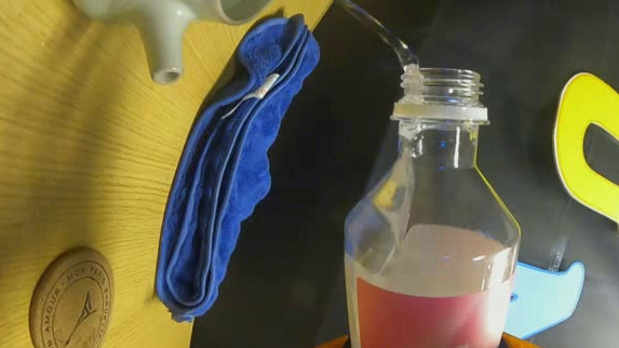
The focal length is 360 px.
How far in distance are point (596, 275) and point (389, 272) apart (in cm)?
69.9

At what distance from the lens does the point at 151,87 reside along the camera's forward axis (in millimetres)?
189

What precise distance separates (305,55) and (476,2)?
1.271 ft

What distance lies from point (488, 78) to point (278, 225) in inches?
17.81

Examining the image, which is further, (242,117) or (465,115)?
(242,117)

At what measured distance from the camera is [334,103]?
516 mm

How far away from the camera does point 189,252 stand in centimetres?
29.0

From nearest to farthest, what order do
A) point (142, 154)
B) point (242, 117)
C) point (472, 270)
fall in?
point (472, 270), point (142, 154), point (242, 117)

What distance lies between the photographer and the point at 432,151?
0.303ft

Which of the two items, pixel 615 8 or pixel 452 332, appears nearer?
pixel 452 332

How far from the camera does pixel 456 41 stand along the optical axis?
52.7cm

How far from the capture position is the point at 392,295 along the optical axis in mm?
85

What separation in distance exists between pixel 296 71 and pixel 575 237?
585mm

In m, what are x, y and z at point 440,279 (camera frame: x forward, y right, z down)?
(0.079, 0.032, 0.030)

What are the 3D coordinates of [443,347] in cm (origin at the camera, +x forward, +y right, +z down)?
(8.1, 3.4, 5.6)

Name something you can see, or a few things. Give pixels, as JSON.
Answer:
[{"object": "round wooden coaster", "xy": [71, 310]}, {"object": "clear water bottle", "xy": [431, 277]}]

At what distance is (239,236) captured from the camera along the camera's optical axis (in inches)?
18.64

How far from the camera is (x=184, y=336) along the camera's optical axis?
0.418 m
